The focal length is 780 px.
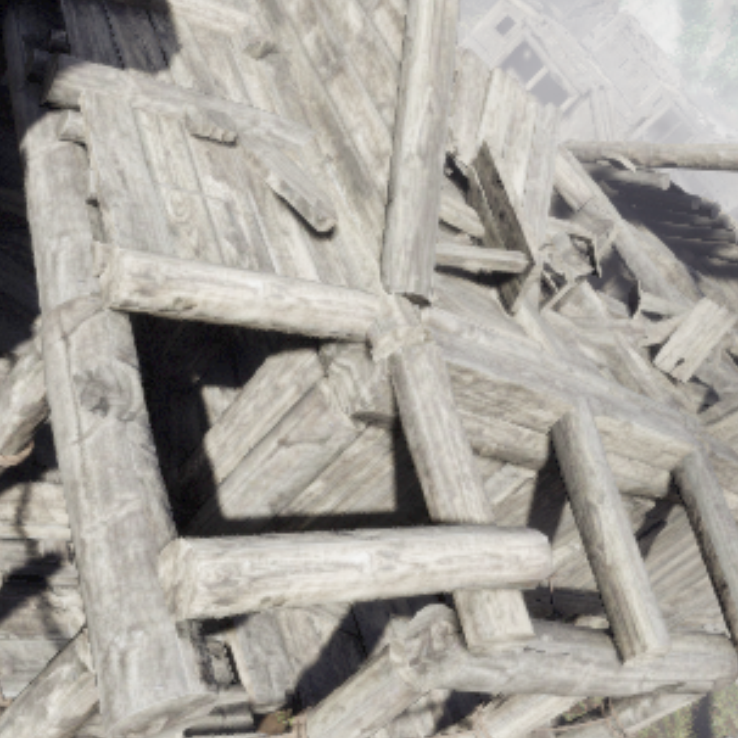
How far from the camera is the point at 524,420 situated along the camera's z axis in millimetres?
7445

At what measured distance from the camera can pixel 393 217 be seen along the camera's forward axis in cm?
660

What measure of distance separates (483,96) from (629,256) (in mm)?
6625

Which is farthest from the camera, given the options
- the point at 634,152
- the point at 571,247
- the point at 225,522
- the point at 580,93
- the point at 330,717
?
the point at 580,93

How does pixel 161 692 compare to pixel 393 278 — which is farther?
pixel 393 278

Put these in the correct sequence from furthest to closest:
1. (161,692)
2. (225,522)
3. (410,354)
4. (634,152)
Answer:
(634,152) → (225,522) → (410,354) → (161,692)

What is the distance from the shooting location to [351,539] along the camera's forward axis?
14.2ft

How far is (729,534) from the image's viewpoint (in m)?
8.50

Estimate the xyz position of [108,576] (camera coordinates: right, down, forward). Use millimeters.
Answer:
(-1406, 1119, 3973)

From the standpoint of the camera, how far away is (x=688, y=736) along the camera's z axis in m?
17.0

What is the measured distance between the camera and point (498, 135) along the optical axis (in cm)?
988

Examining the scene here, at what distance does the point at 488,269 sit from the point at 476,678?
415 cm

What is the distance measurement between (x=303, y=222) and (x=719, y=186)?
281ft

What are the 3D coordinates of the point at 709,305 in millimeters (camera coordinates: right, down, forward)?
(4331, -711, 10622)

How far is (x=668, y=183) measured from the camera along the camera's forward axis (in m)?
16.2

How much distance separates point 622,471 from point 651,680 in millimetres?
2351

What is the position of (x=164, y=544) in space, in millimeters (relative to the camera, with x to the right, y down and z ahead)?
(-1144, 986, 4162)

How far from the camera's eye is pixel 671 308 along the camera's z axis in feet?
38.1

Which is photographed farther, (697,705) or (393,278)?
(697,705)

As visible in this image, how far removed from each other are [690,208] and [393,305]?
492 inches

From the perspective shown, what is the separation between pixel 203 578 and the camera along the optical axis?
3.73m

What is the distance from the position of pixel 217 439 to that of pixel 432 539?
3285 mm

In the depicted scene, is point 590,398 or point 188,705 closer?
point 188,705
